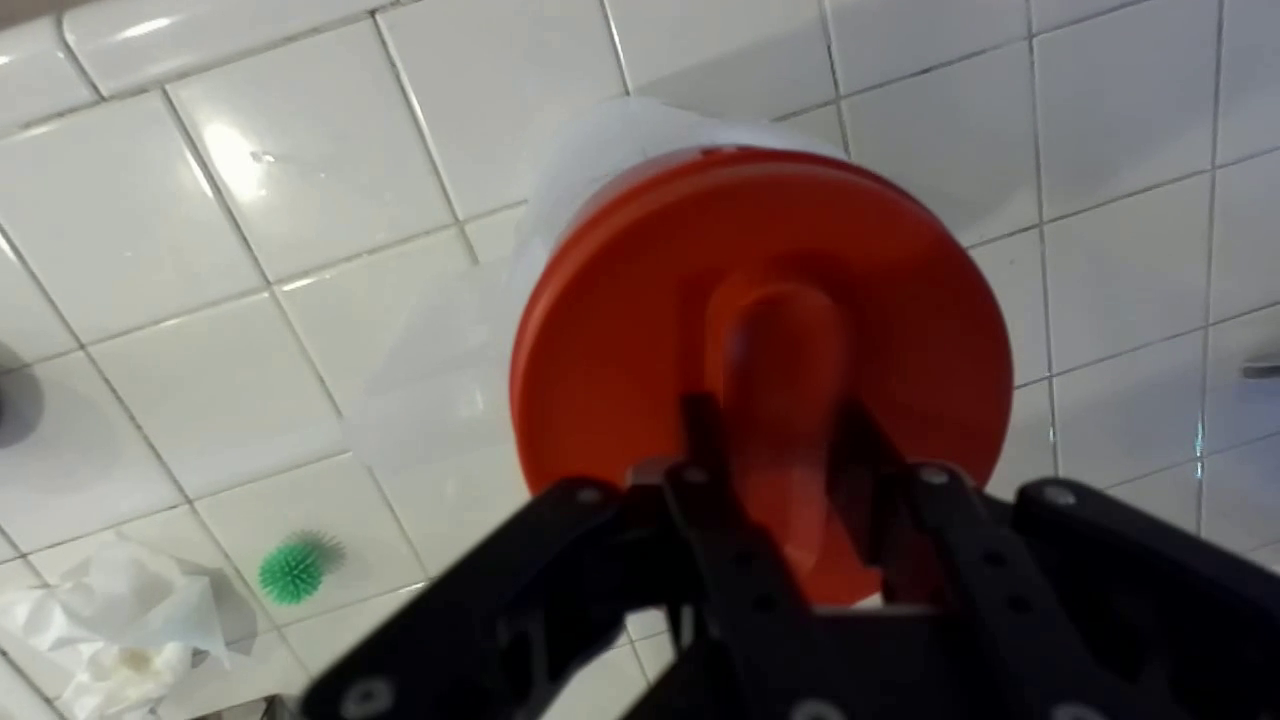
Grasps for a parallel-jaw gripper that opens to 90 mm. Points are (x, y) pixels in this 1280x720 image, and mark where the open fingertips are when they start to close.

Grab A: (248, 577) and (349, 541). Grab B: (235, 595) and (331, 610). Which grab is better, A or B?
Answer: A

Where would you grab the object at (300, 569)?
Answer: [[253, 544], [342, 572]]

